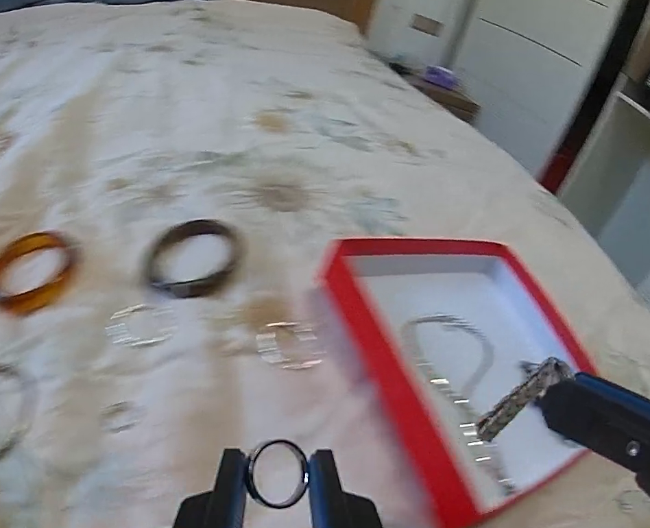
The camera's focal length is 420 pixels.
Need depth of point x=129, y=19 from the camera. 38 in
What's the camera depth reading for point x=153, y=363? 9 in
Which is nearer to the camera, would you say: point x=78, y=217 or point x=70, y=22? point x=78, y=217
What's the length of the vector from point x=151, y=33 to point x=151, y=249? 35 in
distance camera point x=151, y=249 12 in
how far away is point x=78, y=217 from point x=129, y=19 39 in
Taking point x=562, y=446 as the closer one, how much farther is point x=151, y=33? 24 in
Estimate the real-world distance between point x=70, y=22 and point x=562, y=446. 55 in
